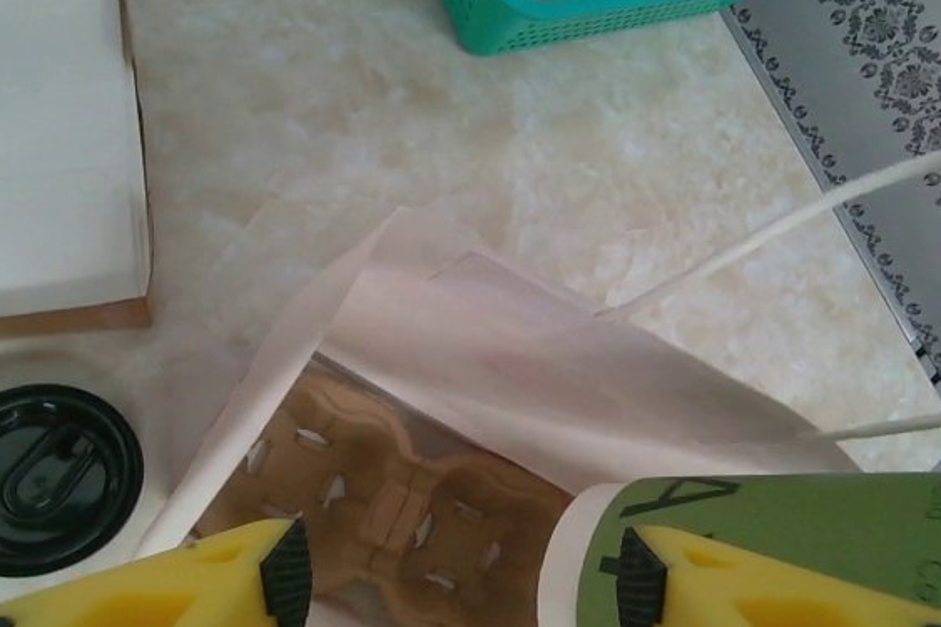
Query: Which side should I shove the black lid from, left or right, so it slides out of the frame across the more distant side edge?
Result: left
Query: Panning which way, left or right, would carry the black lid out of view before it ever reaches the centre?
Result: right
